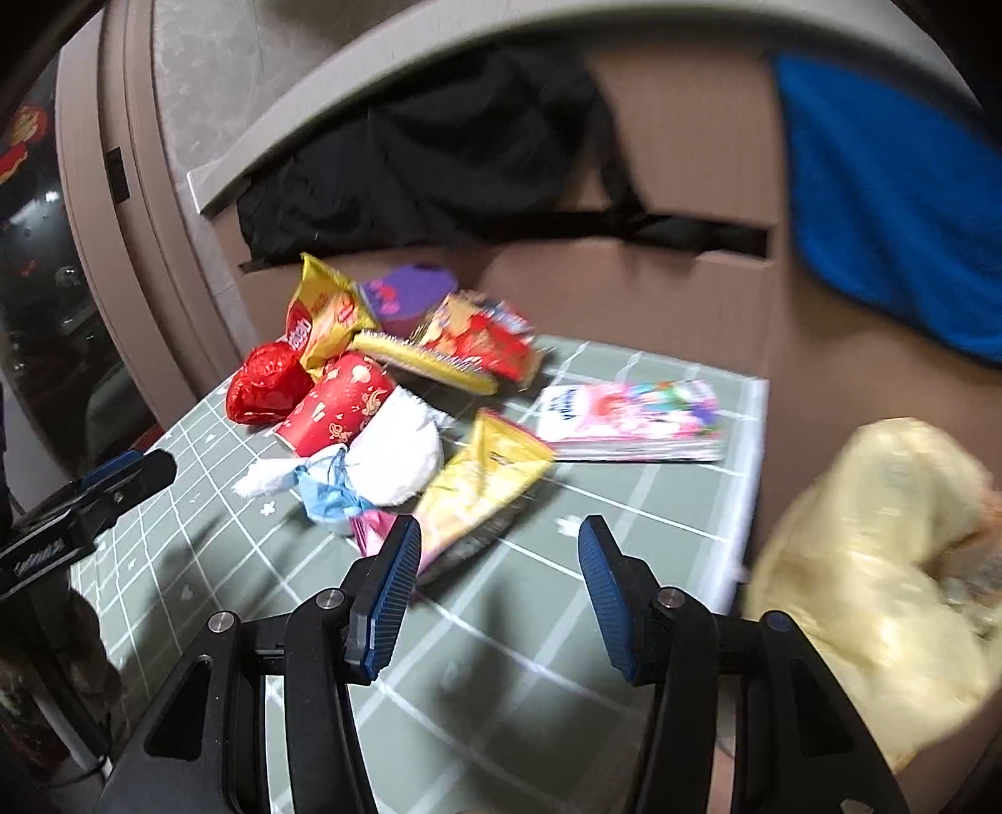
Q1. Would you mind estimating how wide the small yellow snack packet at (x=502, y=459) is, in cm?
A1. approx. 4.6 cm

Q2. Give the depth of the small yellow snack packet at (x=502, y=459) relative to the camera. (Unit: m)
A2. approx. 0.196 m

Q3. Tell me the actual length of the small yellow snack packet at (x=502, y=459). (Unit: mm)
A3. approx. 90 mm

